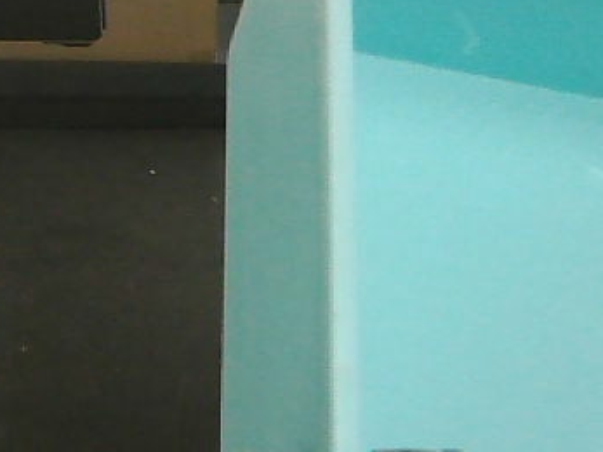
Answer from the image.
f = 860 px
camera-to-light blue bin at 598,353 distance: 23.3 cm.
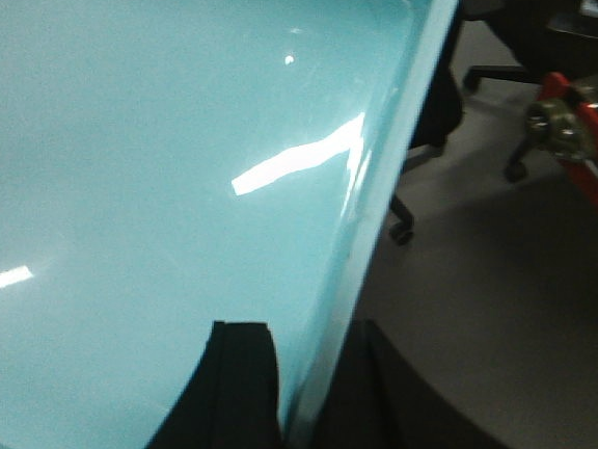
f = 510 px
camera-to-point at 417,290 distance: 136.2 cm.
